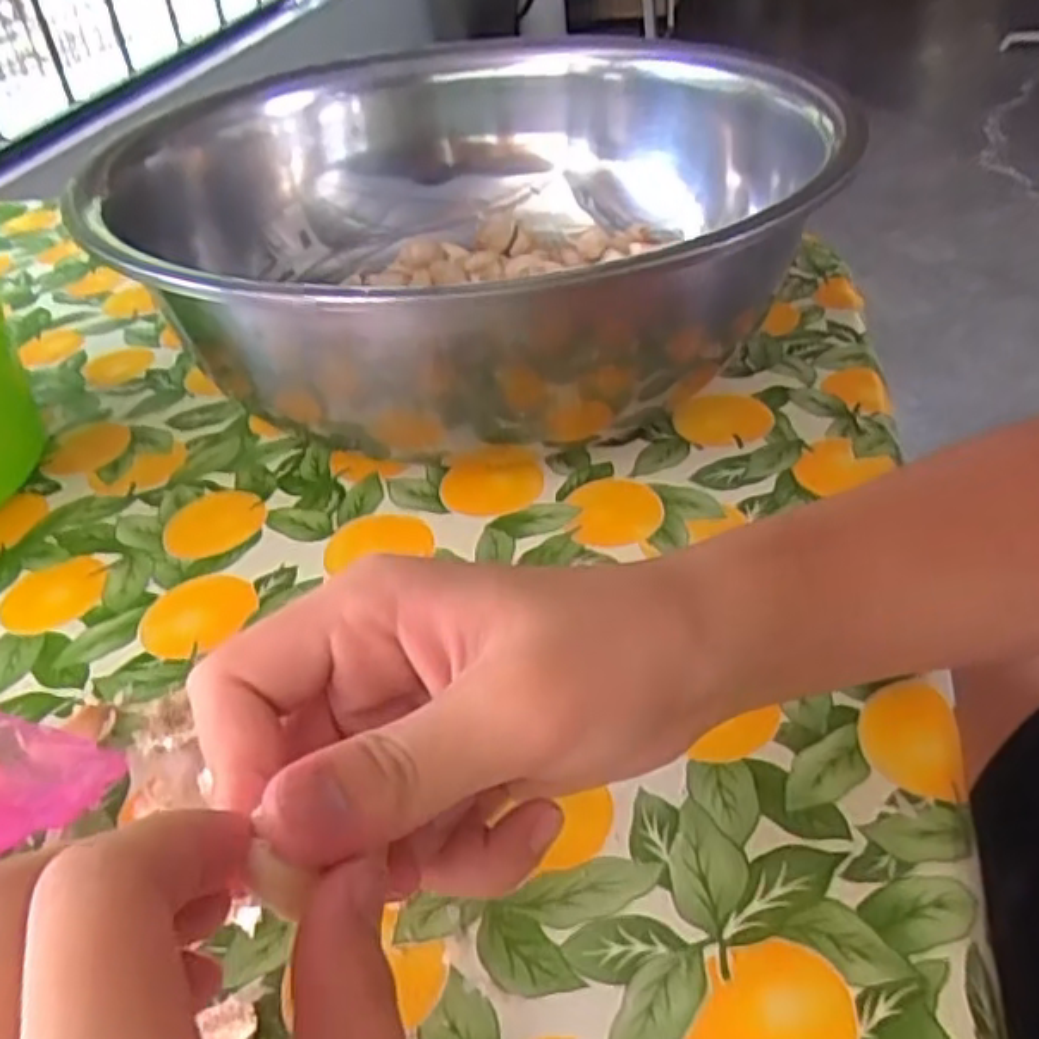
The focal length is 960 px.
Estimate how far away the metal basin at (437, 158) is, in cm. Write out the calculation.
Opposite edges: (63, 212), (865, 144)
Real size ≈ 45.2 cm
Size in the image = √((865 − 63)² + (212 − 144)²) = 805 px
Distance = focal length × real size / size in the image = 960 × 45.2 / 805 = 53.9 cm
